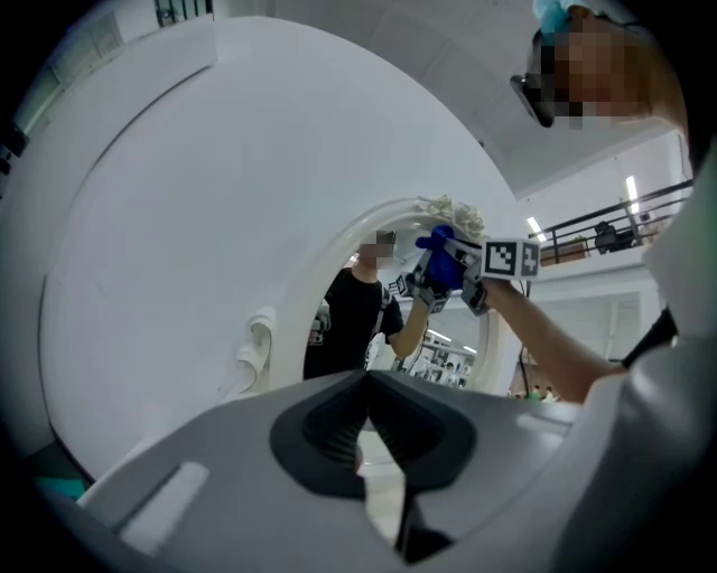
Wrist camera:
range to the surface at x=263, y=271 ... 24.8 centimetres.
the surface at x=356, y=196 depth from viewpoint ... 30.7 centimetres.
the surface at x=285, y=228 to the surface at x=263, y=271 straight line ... 7.9 centimetres.
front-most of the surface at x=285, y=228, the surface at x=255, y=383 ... The surface at x=255, y=383.
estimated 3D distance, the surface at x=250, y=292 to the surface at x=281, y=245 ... 9.1 centimetres.
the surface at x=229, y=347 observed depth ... 22.1 centimetres.
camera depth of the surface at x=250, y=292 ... 23.9 centimetres.
